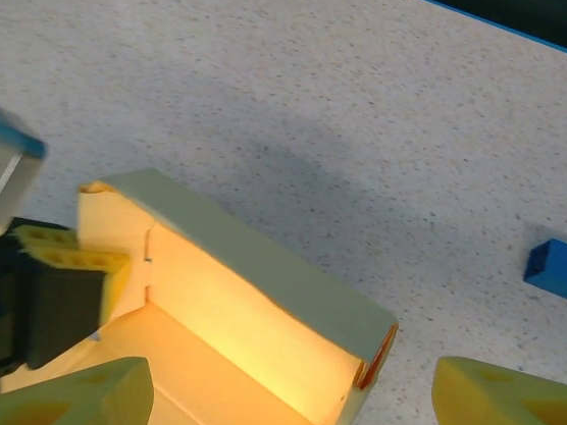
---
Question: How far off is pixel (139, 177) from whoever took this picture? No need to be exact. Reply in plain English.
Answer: Seen from the camera, pixel (139, 177) lies at a depth of 20 centimetres.

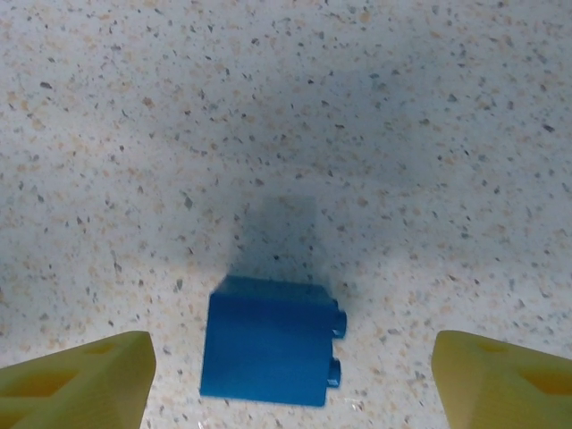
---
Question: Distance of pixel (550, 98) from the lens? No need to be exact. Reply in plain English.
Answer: Pixel (550, 98) has a depth from the camera of 14 centimetres.

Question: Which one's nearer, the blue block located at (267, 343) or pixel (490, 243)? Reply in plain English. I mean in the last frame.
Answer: Of the blue block located at (267, 343) and pixel (490, 243), nearest the camera position is the blue block located at (267, 343).

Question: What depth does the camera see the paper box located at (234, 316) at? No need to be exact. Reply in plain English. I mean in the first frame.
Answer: The camera sees the paper box located at (234, 316) at a depth of 23 centimetres.

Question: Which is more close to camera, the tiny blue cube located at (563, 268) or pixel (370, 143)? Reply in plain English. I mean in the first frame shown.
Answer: Between pixel (370, 143) and the tiny blue cube located at (563, 268), the nearer to the camera turns out to be the tiny blue cube located at (563, 268).

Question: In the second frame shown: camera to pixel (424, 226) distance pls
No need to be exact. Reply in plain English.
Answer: Pixel (424, 226) appears at a camera distance of 14 centimetres.

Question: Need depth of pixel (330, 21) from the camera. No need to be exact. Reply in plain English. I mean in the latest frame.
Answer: The depth of pixel (330, 21) is 14 centimetres.

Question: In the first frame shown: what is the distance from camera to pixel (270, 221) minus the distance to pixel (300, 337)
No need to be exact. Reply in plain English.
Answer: The range offset of pixel (270, 221) beyond pixel (300, 337) is 16 centimetres.

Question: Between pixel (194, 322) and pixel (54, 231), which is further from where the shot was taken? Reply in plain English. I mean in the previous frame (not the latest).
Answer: As for pixel (54, 231) and pixel (194, 322), the farther away is pixel (194, 322).

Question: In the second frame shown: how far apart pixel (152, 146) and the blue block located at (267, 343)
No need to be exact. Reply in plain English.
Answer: Measured point to point, pixel (152, 146) and the blue block located at (267, 343) are 9 centimetres apart.

